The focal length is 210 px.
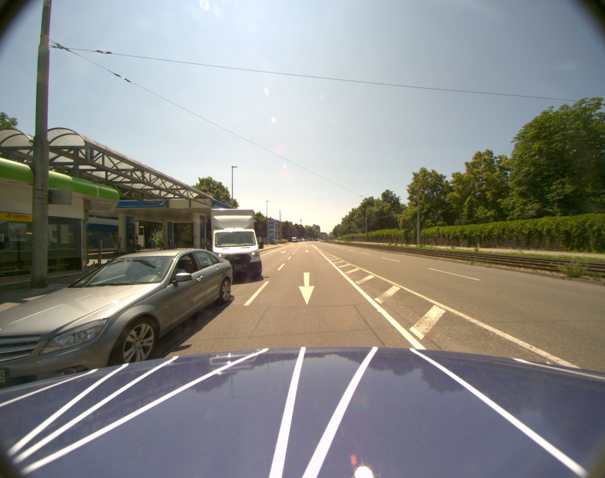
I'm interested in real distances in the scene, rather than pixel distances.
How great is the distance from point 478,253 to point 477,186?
2104cm

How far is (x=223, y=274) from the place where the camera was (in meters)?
5.36

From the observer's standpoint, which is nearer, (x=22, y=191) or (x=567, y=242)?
(x=22, y=191)

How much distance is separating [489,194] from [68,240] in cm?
4667

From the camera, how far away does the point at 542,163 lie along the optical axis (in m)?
20.6

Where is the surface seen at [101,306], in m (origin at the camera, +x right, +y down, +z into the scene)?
(-2.67, 0.86, 2.80)

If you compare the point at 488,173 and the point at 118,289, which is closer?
the point at 118,289

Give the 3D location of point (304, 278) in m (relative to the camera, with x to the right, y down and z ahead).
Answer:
(0.03, 1.58, 9.13)

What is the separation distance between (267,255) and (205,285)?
18.6 metres

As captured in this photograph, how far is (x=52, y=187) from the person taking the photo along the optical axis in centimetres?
728

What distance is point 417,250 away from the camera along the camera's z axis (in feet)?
84.9

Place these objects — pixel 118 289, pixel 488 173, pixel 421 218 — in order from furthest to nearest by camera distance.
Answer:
pixel 421 218 → pixel 488 173 → pixel 118 289

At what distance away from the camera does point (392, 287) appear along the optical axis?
22.9 ft

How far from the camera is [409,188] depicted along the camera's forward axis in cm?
4545

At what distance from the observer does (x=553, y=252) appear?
58.5ft

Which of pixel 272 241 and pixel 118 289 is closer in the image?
pixel 118 289

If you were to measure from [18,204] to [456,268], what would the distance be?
1813cm

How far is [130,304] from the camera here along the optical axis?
2.81m

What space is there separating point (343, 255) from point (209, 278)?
1695cm

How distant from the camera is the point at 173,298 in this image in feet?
11.1

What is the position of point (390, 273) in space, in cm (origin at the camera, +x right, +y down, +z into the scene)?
(393, 147, 961)

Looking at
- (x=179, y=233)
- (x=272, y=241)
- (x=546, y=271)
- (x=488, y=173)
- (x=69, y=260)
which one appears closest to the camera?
(x=546, y=271)

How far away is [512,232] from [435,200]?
18.8 metres
